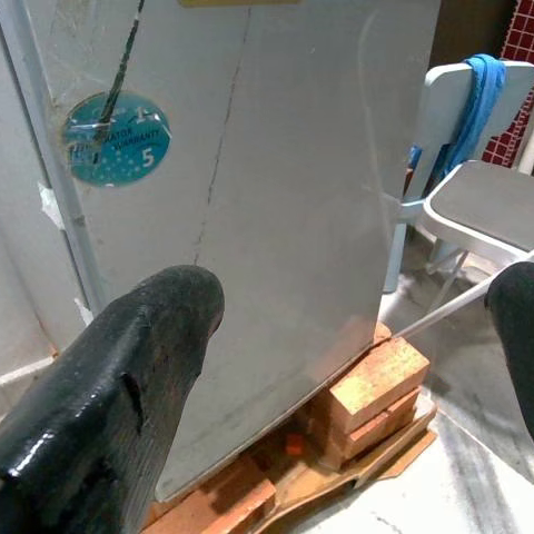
Q: How wide must the gripper open to fit around the sticker at <116, 155>?
A: around 0.07 m
Q: What's the depth of the sticker at <116, 155> in this frame?
A: around 0.31 m
